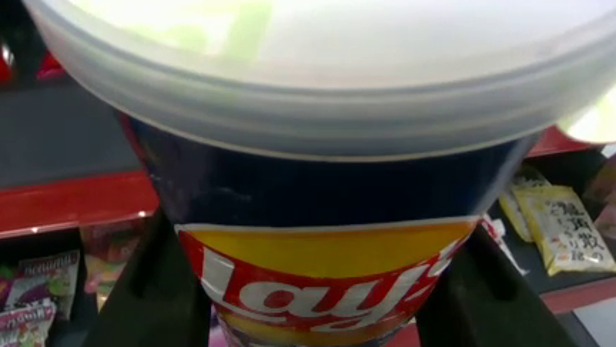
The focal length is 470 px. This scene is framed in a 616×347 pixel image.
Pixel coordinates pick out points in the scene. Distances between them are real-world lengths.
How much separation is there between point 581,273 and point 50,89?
864 millimetres

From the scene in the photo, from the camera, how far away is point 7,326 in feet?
2.09

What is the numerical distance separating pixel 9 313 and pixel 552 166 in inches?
40.58

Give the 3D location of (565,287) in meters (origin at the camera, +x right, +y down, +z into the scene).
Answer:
(0.432, 0.192, 0.813)

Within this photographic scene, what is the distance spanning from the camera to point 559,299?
0.81m

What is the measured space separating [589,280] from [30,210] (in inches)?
33.89

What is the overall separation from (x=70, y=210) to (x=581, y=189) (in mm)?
938

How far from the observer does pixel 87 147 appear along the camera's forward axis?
0.37m

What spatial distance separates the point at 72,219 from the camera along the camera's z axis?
1.144 ft

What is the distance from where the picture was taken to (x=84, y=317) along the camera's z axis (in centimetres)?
69.1

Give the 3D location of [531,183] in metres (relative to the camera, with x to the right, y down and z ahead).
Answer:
(0.436, 0.020, 0.945)

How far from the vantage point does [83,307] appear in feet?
2.31

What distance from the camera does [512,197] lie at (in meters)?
0.91

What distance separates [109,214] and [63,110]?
0.415 ft

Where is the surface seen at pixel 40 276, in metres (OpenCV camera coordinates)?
(-0.445, 0.171, 0.735)

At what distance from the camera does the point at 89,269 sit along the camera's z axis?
745 mm

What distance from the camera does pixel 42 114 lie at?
1.329 feet
